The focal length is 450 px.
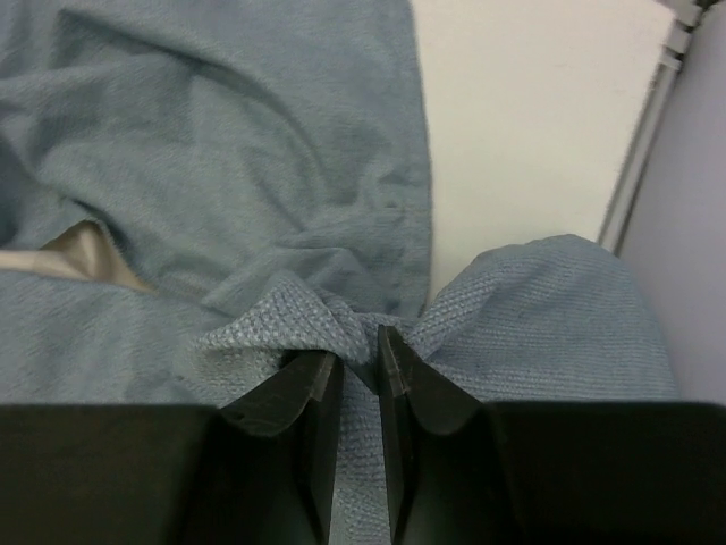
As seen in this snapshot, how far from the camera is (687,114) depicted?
1.244 ft

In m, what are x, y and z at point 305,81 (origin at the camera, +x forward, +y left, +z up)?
(0.291, 0.033, 0.126)

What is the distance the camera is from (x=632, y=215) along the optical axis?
398 mm

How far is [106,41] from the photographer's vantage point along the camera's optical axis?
0.926 ft

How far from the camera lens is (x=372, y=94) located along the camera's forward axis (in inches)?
12.47

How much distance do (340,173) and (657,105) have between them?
0.991 feet

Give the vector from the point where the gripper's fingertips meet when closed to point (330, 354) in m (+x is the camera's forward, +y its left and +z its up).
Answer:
(-0.034, 0.007, 0.000)

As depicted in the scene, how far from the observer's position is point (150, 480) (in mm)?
30

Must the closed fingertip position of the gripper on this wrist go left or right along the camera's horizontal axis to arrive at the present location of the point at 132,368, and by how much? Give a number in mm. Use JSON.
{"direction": "left", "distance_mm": 122}

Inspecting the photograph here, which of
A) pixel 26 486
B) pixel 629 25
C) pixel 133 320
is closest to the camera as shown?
pixel 26 486

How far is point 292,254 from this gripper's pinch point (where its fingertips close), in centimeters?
13.6

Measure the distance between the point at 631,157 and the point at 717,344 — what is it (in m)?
0.177

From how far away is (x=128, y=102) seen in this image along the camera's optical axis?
0.276m

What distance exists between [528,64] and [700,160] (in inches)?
6.13

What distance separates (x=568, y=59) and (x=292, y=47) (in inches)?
9.14

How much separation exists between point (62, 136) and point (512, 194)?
0.311m

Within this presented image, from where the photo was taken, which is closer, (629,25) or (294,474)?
(294,474)

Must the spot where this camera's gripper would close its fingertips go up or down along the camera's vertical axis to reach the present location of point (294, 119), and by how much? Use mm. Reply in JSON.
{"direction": "up", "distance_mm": 121}

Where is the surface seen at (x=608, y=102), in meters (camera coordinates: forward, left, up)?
(0.370, -0.213, 0.143)

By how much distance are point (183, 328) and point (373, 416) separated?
15.1cm

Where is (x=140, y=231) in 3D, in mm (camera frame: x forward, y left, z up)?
(279, 136, 26)

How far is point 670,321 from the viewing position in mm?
317

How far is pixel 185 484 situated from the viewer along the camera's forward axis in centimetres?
3.3

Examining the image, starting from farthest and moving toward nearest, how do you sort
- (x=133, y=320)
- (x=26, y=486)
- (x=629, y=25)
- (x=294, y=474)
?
(x=629, y=25) → (x=133, y=320) → (x=294, y=474) → (x=26, y=486)

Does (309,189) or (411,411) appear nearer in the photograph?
(411,411)

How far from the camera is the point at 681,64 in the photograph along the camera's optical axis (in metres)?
0.407

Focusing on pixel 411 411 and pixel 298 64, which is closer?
pixel 411 411
